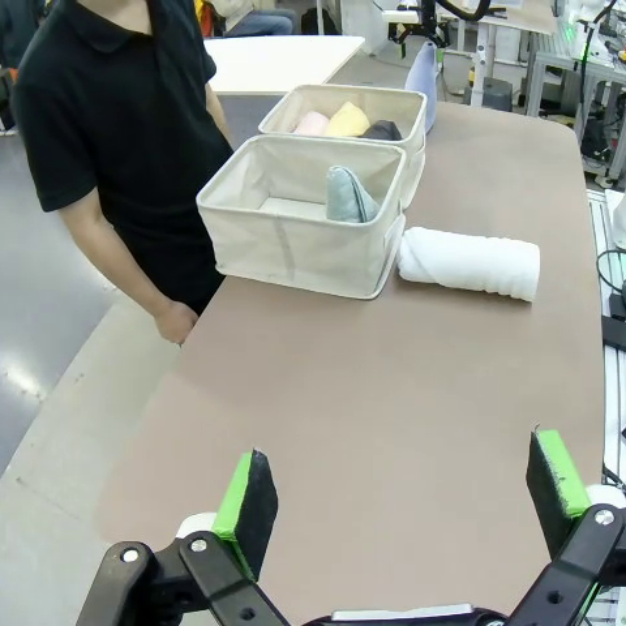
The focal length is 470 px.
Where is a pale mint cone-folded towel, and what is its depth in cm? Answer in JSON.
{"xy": [350, 196], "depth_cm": 59.9}
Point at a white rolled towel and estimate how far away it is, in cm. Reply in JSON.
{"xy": [470, 261], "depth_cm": 65.9}
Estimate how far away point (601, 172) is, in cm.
222.5
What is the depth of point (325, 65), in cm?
140.8
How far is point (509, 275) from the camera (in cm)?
65.1
